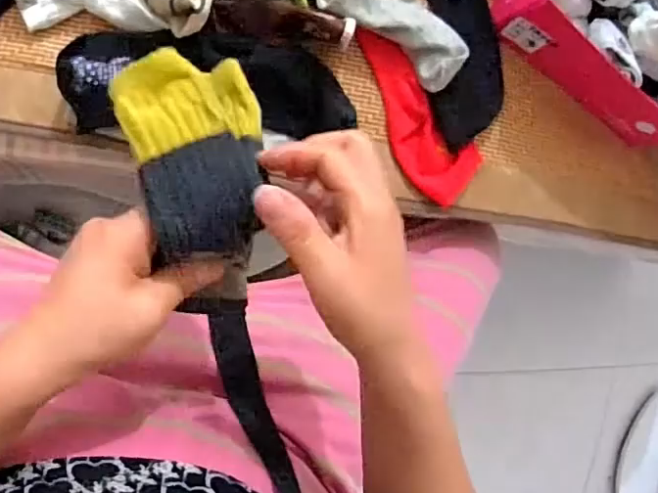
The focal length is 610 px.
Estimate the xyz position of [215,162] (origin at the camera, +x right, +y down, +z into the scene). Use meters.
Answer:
(-0.059, -0.044, 0.311)

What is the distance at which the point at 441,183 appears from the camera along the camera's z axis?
56.0cm

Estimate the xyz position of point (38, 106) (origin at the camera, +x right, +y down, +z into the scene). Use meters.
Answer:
(-0.232, -0.117, 0.441)

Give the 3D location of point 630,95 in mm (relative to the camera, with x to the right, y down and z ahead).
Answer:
(341, -154, 587)

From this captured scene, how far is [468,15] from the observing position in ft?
1.900

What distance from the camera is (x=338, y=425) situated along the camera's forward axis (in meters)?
0.477

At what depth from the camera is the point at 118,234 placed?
29.7cm

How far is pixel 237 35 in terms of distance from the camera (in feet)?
1.617

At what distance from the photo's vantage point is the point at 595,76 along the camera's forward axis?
58.7cm

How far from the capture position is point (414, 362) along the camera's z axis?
0.322 metres

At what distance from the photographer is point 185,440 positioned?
36.5 centimetres

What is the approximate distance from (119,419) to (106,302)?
11.5 cm

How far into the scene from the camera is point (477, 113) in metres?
0.569
